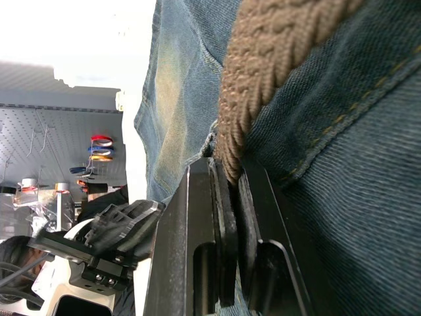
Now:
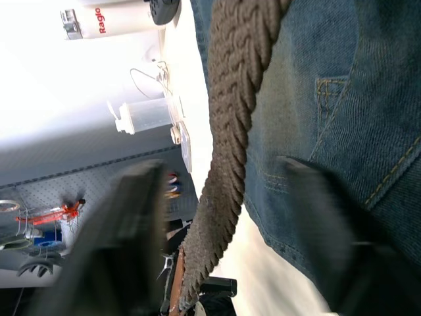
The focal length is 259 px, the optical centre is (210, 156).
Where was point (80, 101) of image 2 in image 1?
[15, 28]
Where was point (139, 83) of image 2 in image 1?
[94, 32]
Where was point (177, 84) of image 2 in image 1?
[135, 50]
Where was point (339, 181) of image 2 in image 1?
on the gripper
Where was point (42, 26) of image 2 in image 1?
out of view
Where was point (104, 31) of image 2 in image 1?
out of view
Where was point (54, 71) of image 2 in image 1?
out of view
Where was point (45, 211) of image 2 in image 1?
out of view
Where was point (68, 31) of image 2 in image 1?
out of view
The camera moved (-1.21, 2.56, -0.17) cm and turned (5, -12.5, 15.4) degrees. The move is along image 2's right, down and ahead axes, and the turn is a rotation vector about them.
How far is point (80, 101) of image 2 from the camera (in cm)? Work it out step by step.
Same point in image 1: (15, 28)
Lens distortion: small
Without the rotation = (15, 28) rotated by (-5, 12.5, -15.4) degrees = (77, 109)
Parallax in y = 109 - 101 = 8 px, too small to triangulate
Depth by eye ~ 80.4 cm
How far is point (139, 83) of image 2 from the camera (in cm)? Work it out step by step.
Same point in image 1: (94, 32)
Lens distortion: small
Without the rotation = (94, 32) rotated by (-5, 12.5, -15.4) degrees = (136, 91)
Parallax in y = 91 - 83 = 8 px, too small to triangulate
Depth by eye ~ 81.2 cm
